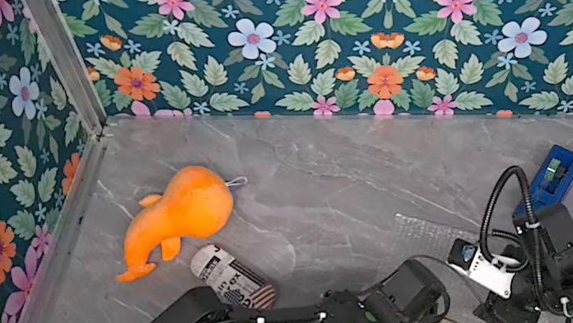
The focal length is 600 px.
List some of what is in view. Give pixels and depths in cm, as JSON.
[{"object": "orange whale toy", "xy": [197, 203], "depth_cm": 100.5}]
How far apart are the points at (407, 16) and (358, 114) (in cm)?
25.2
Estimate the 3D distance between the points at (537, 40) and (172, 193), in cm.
71.3
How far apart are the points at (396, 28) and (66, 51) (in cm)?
60.7
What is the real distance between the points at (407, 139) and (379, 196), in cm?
15.6
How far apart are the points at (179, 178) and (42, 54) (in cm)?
34.7
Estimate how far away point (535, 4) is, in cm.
107.1
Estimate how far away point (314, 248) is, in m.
1.039
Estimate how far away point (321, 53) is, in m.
1.148
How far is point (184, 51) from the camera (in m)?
1.143
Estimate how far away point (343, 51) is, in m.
1.143
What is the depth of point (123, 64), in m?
1.167
